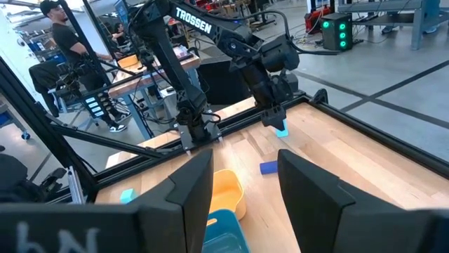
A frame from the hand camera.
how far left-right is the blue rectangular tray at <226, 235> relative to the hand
6 mm to the left

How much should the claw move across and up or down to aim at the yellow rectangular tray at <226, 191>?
6 mm to the left, then 259 mm down

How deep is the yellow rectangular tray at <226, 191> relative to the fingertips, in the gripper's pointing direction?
322 mm

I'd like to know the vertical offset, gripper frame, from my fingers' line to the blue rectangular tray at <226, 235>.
281 mm down

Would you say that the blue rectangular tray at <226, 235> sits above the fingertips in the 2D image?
no

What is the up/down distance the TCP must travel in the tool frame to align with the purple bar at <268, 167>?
224 mm down

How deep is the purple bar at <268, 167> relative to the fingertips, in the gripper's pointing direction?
364 mm

